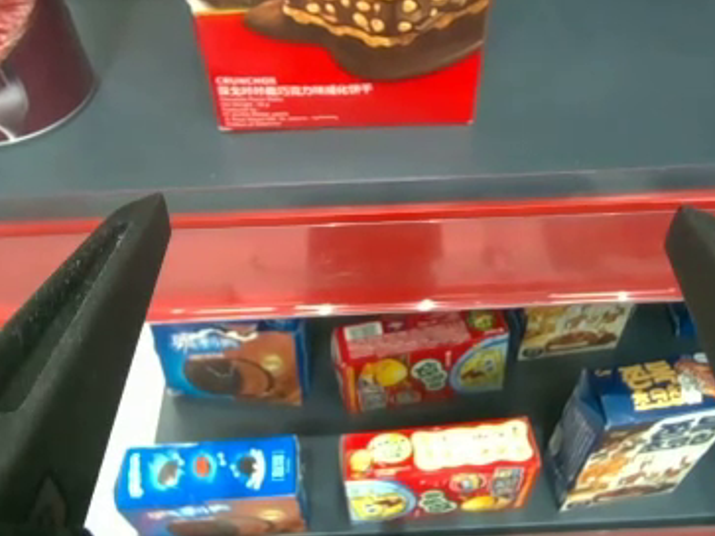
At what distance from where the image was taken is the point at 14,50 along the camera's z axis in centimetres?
22.6

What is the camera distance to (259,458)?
0.484 meters

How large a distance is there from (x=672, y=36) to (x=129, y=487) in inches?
17.68

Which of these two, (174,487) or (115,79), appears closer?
(115,79)

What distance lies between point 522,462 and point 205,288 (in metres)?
0.333

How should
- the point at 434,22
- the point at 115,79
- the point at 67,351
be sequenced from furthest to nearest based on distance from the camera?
the point at 115,79
the point at 434,22
the point at 67,351

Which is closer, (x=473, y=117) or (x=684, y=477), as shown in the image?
(x=473, y=117)

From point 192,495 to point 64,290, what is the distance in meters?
0.415

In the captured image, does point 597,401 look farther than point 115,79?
Yes

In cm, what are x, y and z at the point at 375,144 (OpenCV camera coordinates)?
(0.7, -4.5, 23.7)

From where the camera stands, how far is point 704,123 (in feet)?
0.791

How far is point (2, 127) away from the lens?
240mm

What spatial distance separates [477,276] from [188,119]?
0.414 feet

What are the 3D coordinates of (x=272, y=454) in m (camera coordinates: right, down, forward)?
(-0.063, 0.140, 0.485)

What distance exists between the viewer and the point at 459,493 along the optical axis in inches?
19.69

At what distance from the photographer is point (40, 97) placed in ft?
0.792

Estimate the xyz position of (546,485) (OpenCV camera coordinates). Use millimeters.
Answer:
(157, 180, 531)

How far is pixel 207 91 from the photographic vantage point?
0.261 m

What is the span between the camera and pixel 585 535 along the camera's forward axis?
516 mm

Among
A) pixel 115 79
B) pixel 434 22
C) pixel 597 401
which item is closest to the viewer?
pixel 434 22

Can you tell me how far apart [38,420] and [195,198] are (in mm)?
154

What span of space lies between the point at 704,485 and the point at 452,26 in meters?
0.476

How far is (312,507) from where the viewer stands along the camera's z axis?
1.721ft
